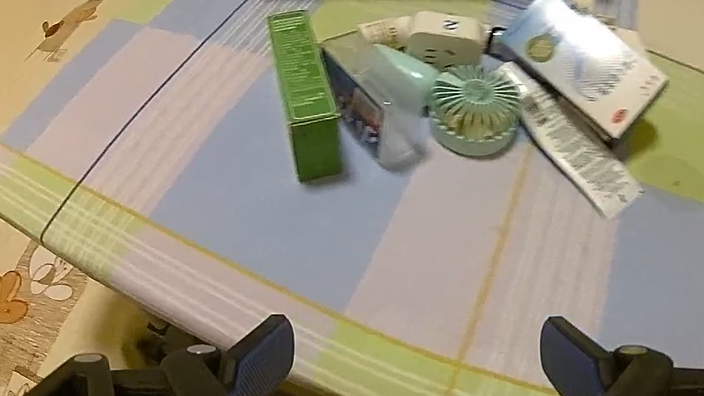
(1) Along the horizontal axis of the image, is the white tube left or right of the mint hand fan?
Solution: right
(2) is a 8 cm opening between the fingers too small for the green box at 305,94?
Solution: no
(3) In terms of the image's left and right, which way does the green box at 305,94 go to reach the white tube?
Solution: right
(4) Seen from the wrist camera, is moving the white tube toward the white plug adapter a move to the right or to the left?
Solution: left
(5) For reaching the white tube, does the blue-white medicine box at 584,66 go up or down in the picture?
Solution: down
